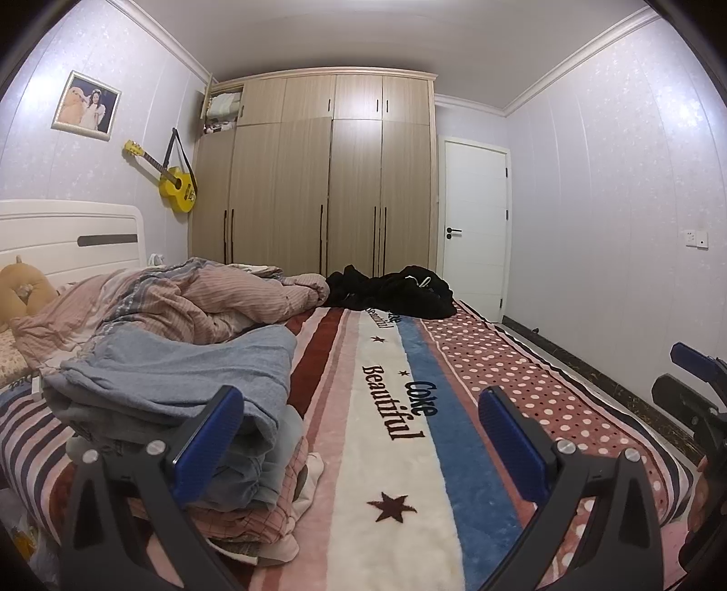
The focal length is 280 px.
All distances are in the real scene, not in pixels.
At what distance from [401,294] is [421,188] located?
4.406 ft

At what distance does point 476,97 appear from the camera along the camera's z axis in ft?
7.46

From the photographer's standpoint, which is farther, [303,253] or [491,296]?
[491,296]

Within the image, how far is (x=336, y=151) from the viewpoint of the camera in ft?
6.58

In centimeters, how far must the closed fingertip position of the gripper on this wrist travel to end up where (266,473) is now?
16.9

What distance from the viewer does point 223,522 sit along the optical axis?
0.598ft

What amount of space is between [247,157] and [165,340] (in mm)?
2270

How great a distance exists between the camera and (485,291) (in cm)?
288.4

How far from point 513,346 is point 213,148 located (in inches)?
104.92

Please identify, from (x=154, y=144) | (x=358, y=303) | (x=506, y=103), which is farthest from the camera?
(x=506, y=103)

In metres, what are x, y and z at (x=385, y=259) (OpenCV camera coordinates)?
(0.187, -0.376, 2.205)

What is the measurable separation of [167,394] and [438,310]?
41.44 inches

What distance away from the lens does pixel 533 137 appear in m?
2.00

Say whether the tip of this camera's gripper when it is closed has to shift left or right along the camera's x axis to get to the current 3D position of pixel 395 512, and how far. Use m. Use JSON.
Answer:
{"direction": "right", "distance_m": 0.039}

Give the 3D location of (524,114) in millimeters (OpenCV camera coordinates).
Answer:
(1715, -2016, 2034)

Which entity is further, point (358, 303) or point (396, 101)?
point (396, 101)

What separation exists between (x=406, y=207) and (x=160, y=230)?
199.3 centimetres

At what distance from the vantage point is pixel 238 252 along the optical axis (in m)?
2.16

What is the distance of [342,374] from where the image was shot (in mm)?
632

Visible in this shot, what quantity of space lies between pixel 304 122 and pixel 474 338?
7.068 feet

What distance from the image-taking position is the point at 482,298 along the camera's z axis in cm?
290.1

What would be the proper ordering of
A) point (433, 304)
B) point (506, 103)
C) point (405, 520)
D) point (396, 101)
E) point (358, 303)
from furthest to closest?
point (506, 103)
point (396, 101)
point (358, 303)
point (433, 304)
point (405, 520)

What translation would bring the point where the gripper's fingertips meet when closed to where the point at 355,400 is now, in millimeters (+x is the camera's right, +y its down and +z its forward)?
(-12, 147, 390)

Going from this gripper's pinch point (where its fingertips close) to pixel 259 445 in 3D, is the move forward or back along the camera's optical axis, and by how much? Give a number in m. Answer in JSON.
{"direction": "forward", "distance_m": 0.047}

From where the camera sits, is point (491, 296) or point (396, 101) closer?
point (396, 101)

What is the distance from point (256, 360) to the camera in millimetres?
254

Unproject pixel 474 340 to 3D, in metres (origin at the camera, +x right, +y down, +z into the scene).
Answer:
(0.364, 0.111, 0.848)
